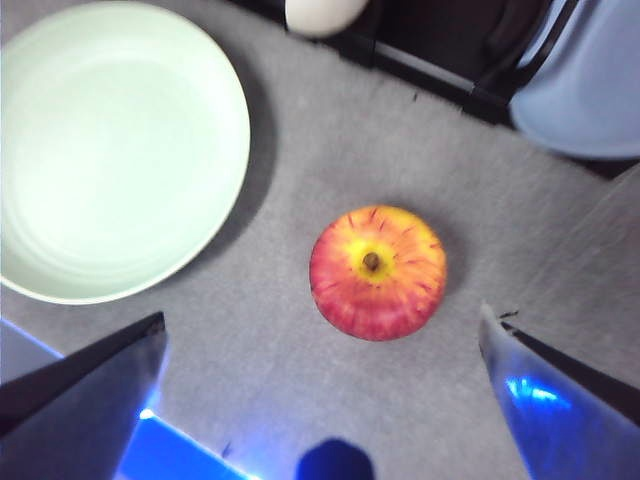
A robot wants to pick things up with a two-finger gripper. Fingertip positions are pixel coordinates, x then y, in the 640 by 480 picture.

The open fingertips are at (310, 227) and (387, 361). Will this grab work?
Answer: Yes

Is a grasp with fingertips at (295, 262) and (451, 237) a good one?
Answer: Yes

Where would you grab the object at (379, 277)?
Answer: [[295, 265], [459, 284]]

